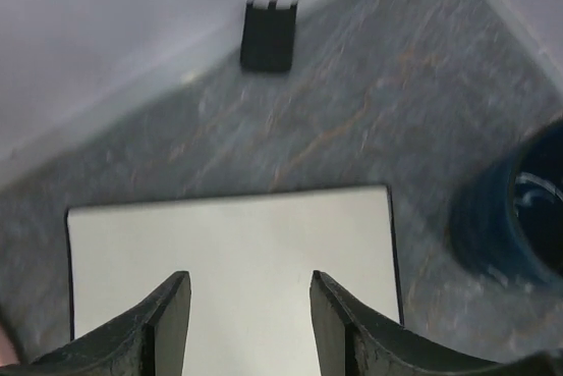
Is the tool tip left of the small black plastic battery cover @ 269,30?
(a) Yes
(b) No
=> a
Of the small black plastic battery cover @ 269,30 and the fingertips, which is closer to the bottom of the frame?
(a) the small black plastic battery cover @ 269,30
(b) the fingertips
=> b
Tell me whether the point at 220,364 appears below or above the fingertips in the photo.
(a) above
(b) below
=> b
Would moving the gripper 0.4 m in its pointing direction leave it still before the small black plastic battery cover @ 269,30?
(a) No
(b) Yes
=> a
